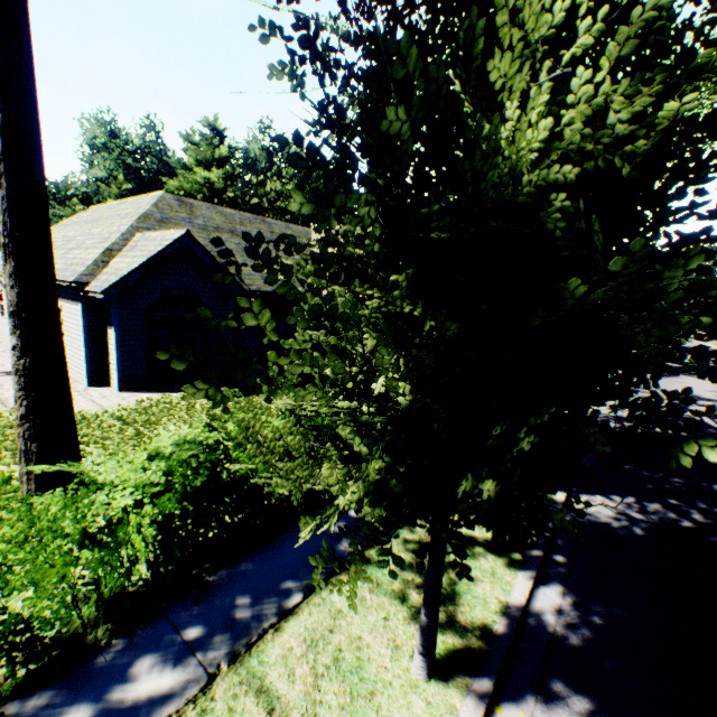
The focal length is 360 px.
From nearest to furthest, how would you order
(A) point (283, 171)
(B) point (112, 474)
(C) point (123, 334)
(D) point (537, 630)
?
(B) point (112, 474)
(D) point (537, 630)
(C) point (123, 334)
(A) point (283, 171)

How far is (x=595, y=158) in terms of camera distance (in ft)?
5.78

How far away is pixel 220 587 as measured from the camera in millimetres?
4453

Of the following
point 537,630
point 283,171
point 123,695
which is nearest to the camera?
point 123,695

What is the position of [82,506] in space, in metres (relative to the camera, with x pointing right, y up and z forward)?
(-2.64, -1.42, 3.43)

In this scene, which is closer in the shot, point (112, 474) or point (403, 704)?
point (403, 704)

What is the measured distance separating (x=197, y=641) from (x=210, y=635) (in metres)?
0.12

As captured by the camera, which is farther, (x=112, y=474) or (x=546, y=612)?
(x=546, y=612)

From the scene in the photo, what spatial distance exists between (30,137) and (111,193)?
5604cm

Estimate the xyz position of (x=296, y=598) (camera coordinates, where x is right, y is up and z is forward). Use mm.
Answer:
(-758, -2930, 4371)

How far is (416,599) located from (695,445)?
402 cm

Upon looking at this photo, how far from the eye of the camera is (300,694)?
335cm

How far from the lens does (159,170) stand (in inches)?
2388

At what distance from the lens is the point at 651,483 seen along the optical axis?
26.8ft

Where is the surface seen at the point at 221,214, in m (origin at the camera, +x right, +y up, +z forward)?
(-7.33, 7.69, 19.14)

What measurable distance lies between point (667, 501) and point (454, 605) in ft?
19.7

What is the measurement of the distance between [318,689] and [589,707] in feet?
8.74

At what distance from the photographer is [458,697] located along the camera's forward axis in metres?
3.41

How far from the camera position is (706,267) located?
2.40 m

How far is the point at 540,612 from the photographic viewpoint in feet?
15.0

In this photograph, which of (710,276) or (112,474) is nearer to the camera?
(710,276)

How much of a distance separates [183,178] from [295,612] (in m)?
55.9

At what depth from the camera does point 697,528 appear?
21.5 ft
